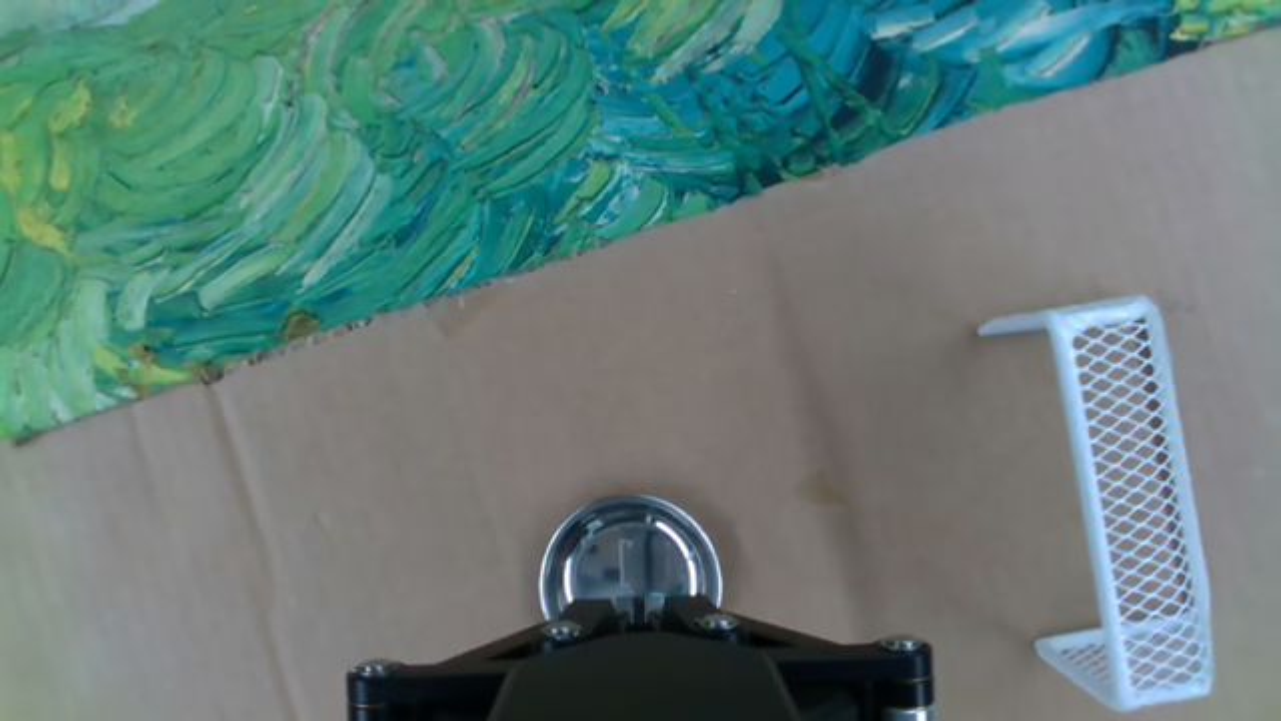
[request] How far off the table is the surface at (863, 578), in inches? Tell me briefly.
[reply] Its height is 0.0 inches.
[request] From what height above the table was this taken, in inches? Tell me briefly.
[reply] The camera is at 12.6 inches.
